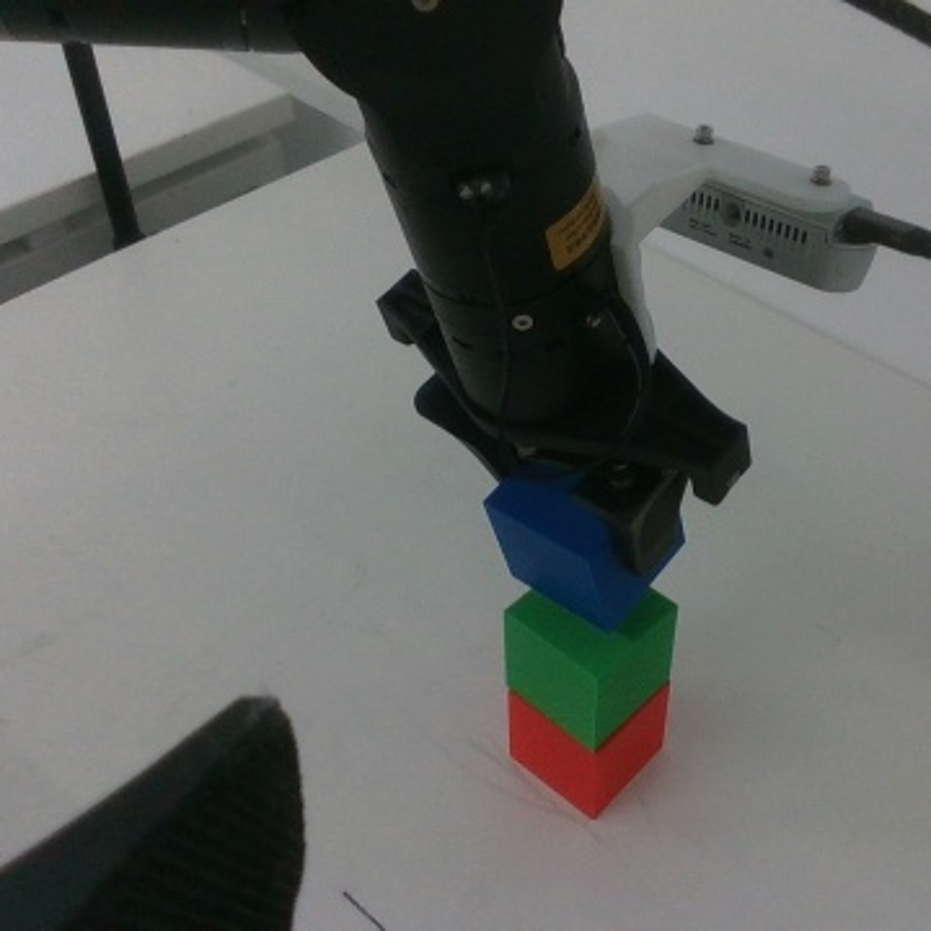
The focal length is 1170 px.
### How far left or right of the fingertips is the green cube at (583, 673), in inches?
0.4 inches left, roughly.

